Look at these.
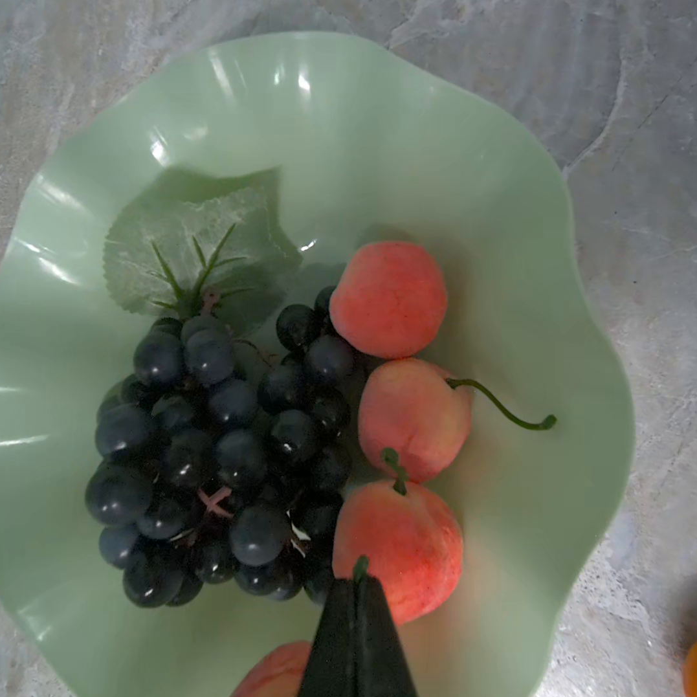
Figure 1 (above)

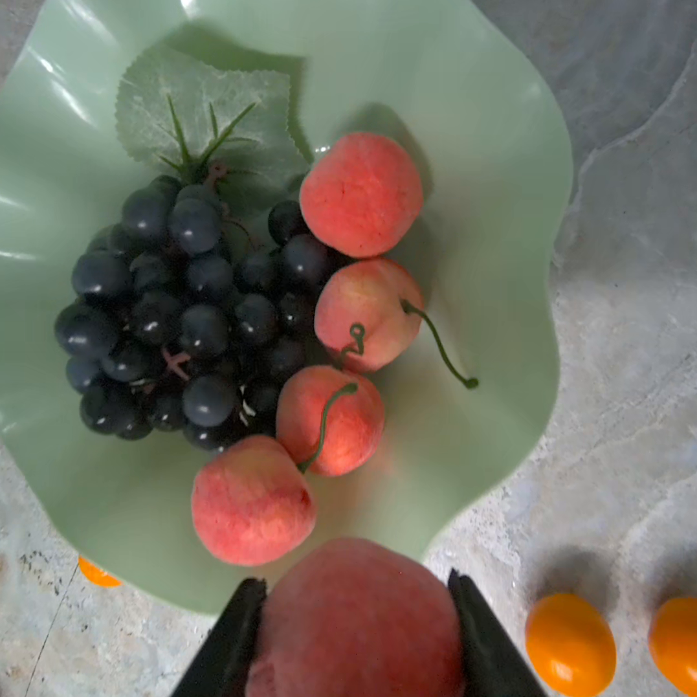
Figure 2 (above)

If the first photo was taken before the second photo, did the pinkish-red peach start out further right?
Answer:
yes
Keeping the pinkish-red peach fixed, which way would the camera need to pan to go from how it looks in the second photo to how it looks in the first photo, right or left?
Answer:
left
